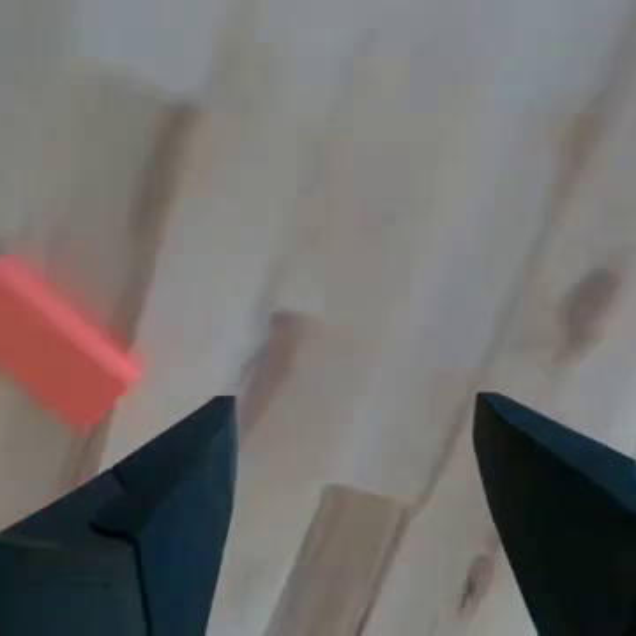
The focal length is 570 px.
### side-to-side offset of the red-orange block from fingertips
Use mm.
107 mm to the left.

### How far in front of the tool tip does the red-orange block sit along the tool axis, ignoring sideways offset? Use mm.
Approx. 79 mm.

